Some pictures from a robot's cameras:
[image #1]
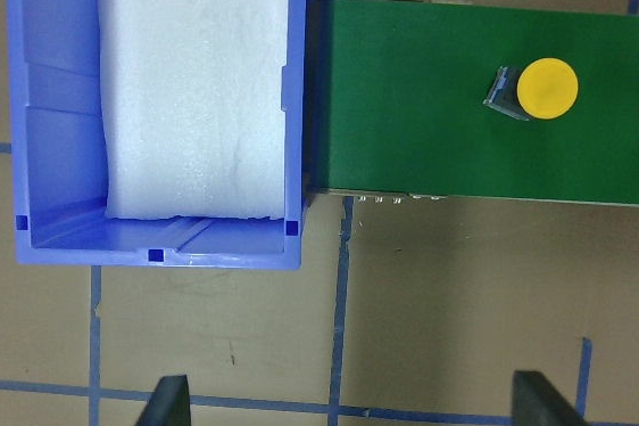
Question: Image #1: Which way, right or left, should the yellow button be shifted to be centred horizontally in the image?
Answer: left

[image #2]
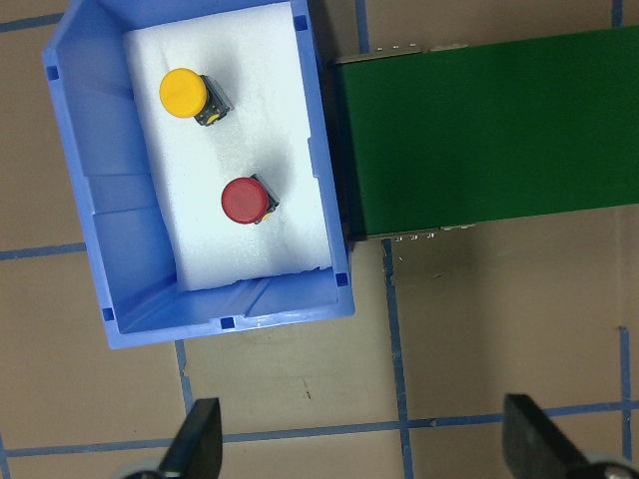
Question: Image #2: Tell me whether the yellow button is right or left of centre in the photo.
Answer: left

